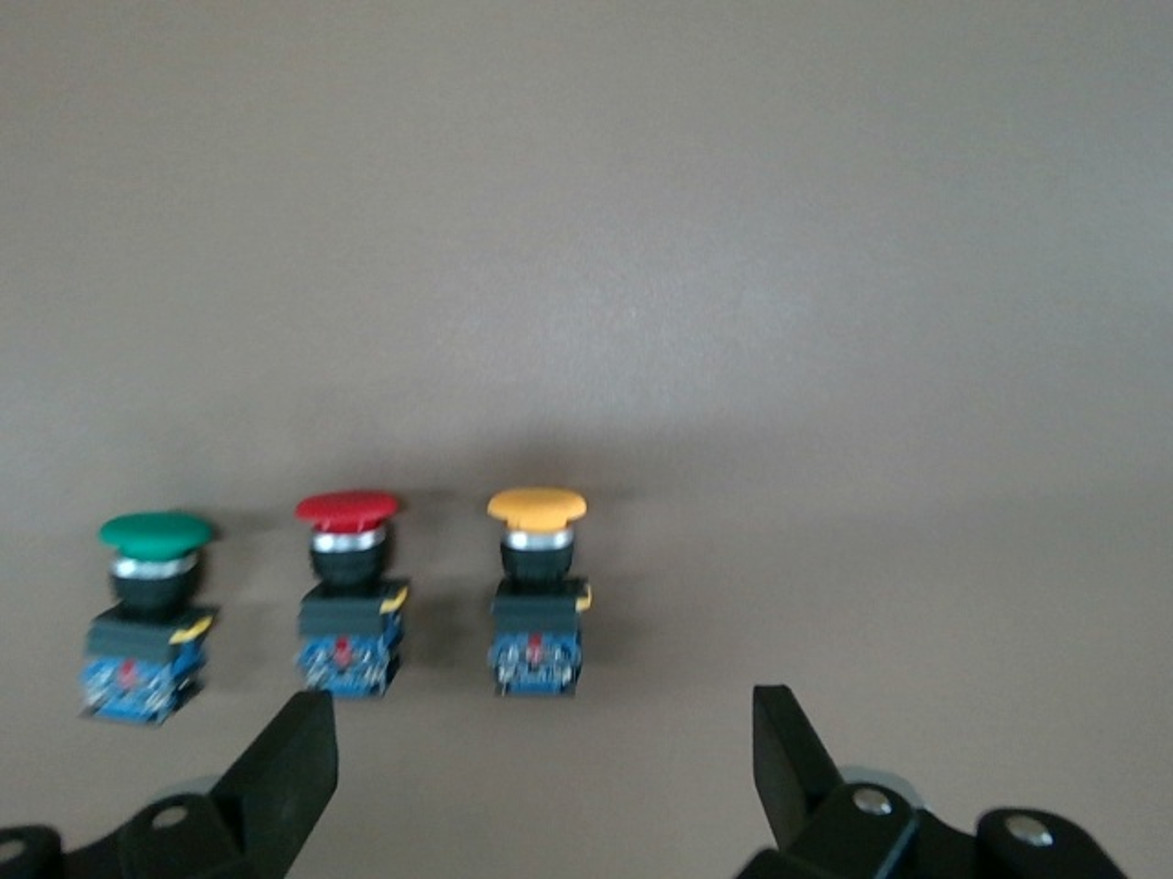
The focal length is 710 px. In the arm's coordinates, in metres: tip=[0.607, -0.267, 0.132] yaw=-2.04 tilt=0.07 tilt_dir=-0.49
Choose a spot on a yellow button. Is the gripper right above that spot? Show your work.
Yellow button: at (536, 588)
Going straight down, the gripper lands at: (560, 577)
Error right in the picture ≈ -0.010 m
Error up in the picture ≈ -0.004 m
Picture right, in the arm's axes = (cos(yaw), sin(yaw)) = (cos(-2.04), sin(-2.04)) = (-0.452, -0.892)
Picture up, in the arm's axes = (-sin(yaw), cos(yaw)) = (0.892, -0.452)
Move = error right × picture right + error up × picture up = -0.010 × (-0.452, -0.892) + (-0.004) × (0.892, -0.452) = (0.001, 0.011) m
New position = tip + move = (0.607, -0.267) + (0.001, 0.011) = (0.608, -0.256) m
Distance to move = √(0.001² + 0.011²) = 0.011 m
Lined up (within 0.02 m)? 0.011 < 0.02, so yes
